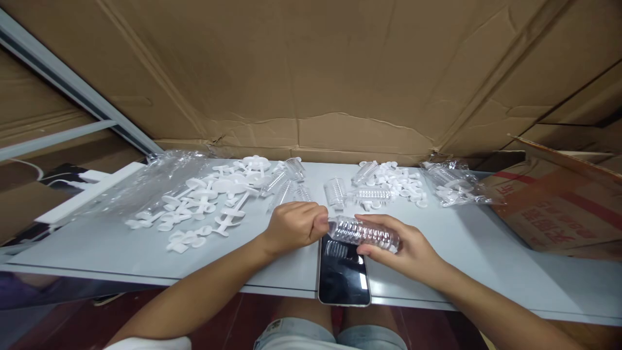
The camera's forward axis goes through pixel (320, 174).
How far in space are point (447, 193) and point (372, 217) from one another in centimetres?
27.8

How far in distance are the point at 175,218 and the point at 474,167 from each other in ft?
2.64

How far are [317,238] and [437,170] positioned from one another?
0.42 m

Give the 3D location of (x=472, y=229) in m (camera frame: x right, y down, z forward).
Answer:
(0.312, 0.149, 0.315)

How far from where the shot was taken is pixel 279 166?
0.44 meters

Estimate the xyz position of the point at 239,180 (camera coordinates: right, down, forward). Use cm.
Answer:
(-20.8, 2.4, 39.4)

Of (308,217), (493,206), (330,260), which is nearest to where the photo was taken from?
(308,217)

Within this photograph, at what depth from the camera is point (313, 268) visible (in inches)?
10.33

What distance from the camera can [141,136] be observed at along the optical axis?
45.5 cm

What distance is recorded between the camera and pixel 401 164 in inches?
18.83

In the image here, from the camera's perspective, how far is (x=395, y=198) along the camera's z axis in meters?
0.36

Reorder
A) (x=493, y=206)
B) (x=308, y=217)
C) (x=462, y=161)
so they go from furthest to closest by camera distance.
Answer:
(x=462, y=161) → (x=493, y=206) → (x=308, y=217)

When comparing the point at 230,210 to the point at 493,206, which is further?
the point at 493,206

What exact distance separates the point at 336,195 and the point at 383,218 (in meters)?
0.17

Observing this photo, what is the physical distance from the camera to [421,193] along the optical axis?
367 millimetres

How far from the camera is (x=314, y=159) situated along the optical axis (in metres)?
0.49

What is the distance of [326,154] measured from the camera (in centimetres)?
47.2

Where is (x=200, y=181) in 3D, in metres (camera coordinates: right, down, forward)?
(-0.297, 0.025, 0.382)

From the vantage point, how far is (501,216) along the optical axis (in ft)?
1.11

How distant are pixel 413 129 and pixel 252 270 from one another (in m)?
0.51

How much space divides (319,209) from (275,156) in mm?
350

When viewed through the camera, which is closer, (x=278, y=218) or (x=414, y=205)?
(x=278, y=218)

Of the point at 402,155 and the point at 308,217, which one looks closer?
the point at 308,217
